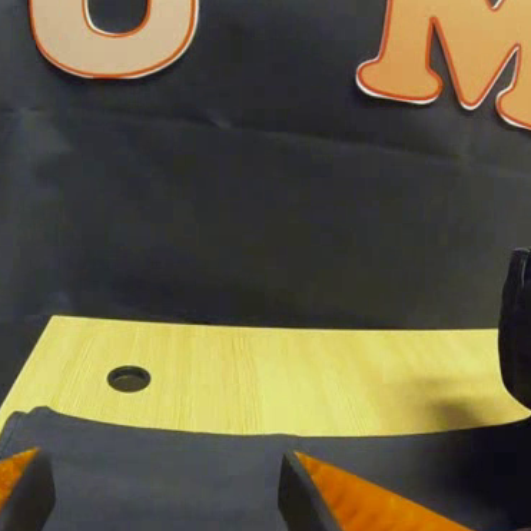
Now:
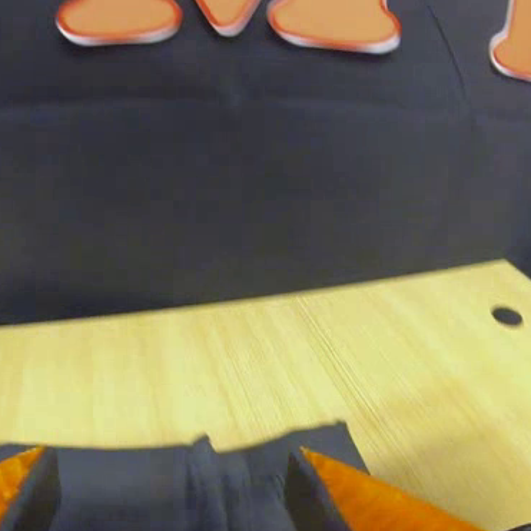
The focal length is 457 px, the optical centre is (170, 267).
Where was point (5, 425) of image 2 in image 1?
[249, 409]
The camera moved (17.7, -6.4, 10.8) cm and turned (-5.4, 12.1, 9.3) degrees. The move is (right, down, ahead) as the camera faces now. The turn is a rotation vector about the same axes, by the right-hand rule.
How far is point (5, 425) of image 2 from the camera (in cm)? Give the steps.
Match in image 1: (249, 409)
Lens distortion: too large to triangulate
Depth by eye ≈ 44.9 cm
